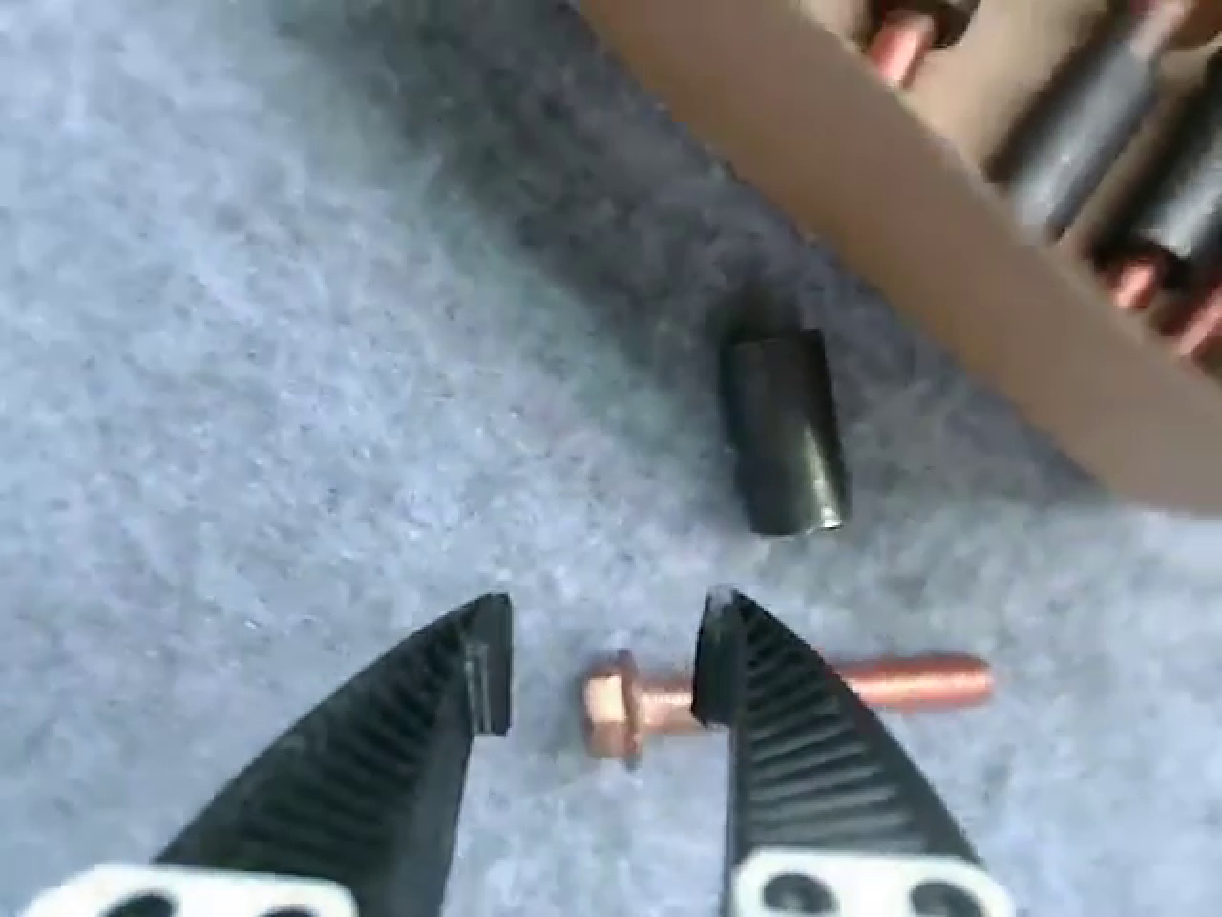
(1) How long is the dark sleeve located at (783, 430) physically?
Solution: 3.5 centimetres.
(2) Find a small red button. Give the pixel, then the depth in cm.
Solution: No small red button in this image.
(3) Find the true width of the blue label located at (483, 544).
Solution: Blue label not found.
